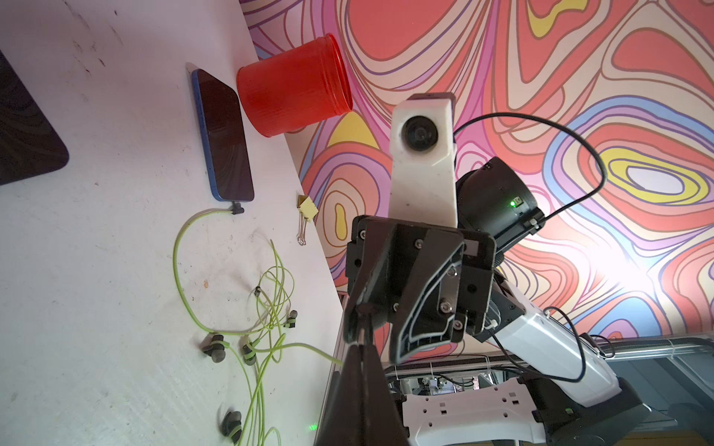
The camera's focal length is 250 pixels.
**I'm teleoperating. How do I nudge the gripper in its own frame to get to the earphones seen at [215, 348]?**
5.5 inches left, then 5.0 inches down, then 4.0 inches forward

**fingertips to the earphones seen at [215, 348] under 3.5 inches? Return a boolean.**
false

